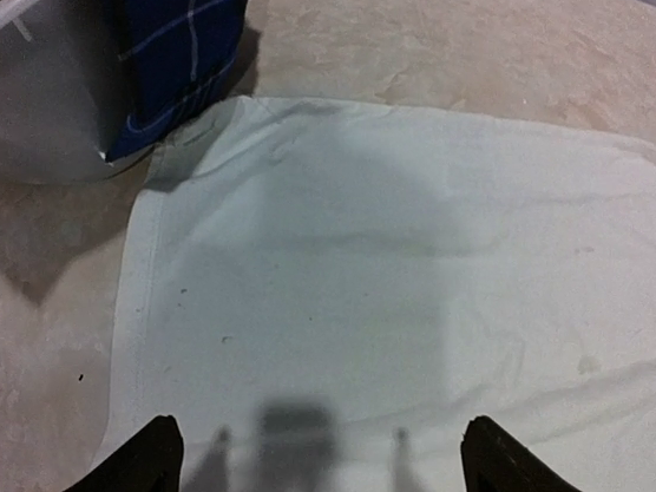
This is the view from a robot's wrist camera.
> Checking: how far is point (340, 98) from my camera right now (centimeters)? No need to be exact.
25 centimeters
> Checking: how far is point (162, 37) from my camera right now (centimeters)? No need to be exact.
14 centimeters
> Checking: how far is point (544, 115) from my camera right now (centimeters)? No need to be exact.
25 centimeters
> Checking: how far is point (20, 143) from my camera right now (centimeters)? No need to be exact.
16 centimeters
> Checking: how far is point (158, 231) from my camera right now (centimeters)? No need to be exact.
22 centimeters
